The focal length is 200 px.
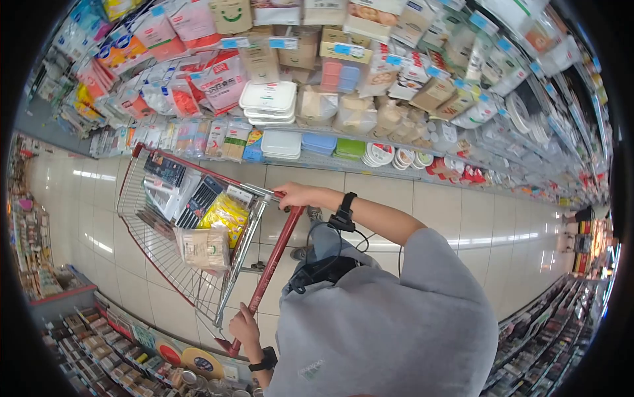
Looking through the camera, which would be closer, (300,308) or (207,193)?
(300,308)

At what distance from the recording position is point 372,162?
1.335 metres

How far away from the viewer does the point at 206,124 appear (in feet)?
4.107

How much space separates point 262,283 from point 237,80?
0.858 m

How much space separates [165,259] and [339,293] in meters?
0.787

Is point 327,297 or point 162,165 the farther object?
point 162,165

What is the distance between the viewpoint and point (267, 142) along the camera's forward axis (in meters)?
1.253

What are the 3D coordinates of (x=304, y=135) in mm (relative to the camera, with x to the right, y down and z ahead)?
(-74, -379, 1192)

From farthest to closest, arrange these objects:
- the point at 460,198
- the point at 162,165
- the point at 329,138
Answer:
the point at 460,198 > the point at 329,138 > the point at 162,165

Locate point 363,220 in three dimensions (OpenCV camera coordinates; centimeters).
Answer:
(10.5, 4.9, 44.7)

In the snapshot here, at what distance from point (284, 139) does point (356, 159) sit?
502 mm

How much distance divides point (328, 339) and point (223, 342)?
469 mm

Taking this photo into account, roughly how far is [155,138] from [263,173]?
102.3 centimetres

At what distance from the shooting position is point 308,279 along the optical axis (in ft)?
1.632

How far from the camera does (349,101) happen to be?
2.822 ft

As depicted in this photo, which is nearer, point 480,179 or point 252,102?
point 252,102

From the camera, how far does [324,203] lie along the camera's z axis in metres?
0.474

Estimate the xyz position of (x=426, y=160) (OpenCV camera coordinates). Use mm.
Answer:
(786, -272, 1296)

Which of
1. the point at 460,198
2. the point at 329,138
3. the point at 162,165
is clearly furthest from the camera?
the point at 460,198

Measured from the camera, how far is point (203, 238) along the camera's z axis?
28.33 inches

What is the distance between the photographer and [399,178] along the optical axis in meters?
1.526

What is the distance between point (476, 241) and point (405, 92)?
6.048 feet

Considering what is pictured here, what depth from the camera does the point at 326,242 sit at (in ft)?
2.622
